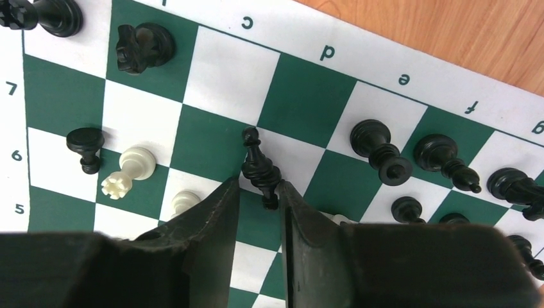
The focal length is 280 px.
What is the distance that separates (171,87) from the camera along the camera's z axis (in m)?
0.129

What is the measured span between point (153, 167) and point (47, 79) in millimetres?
63

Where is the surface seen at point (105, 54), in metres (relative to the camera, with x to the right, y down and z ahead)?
(-0.074, -0.044, 0.123)

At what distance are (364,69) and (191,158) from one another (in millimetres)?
95

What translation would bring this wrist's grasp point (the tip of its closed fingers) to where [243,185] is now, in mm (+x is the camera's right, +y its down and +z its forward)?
(-8, 0, 1)

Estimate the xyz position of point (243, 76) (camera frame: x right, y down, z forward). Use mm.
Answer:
(-12, -35, 126)

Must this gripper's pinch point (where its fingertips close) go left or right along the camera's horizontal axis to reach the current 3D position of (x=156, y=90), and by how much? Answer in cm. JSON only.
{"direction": "left", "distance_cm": 4.7}

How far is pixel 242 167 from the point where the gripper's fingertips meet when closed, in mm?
16

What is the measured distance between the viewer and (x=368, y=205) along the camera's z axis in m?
0.153

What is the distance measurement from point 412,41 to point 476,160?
7.2 centimetres

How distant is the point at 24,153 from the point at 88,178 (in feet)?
0.112

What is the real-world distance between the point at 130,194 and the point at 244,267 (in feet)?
0.270

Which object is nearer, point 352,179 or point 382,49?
point 382,49

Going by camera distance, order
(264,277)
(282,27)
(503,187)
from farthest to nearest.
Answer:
1. (264,277)
2. (503,187)
3. (282,27)

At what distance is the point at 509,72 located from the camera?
0.404 ft

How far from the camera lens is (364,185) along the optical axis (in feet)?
0.486

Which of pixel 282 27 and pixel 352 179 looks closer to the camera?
pixel 282 27

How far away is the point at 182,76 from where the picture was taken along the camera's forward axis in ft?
0.414

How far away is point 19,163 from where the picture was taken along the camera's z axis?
0.148 meters

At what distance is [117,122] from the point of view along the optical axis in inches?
5.38

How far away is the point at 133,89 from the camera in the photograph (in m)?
0.130

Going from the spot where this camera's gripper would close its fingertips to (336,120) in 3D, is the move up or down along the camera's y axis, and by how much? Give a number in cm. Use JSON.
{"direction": "up", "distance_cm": 3.3}

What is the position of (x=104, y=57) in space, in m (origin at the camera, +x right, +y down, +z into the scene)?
(-0.075, -0.043, 0.124)

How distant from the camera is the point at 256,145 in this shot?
0.134 meters

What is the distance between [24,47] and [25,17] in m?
0.038

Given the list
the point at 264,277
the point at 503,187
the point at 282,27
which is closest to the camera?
the point at 282,27
